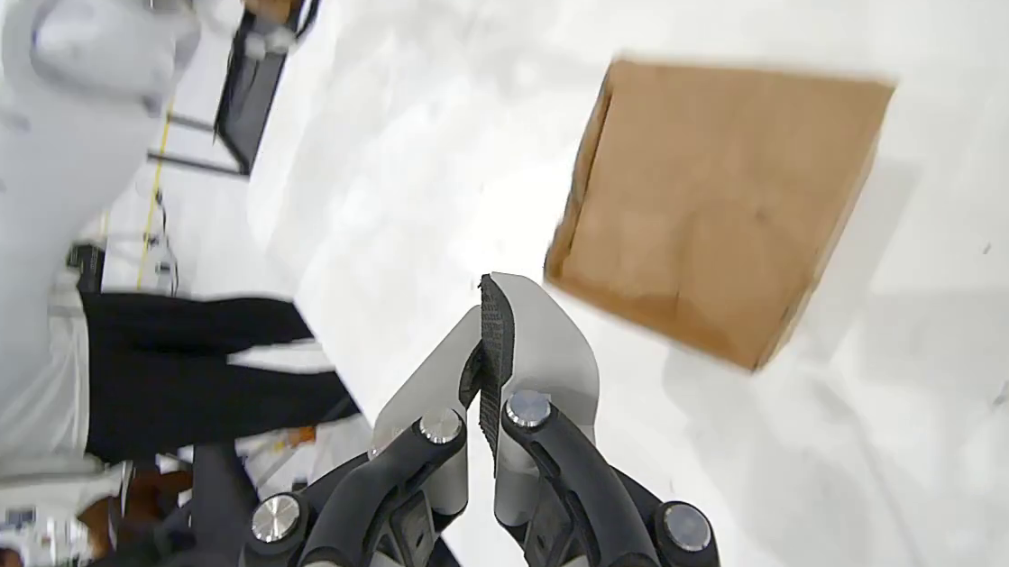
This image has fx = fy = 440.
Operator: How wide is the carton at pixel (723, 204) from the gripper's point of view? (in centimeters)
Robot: 8.8 cm.
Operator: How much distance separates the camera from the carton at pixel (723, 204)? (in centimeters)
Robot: 12.9 cm.
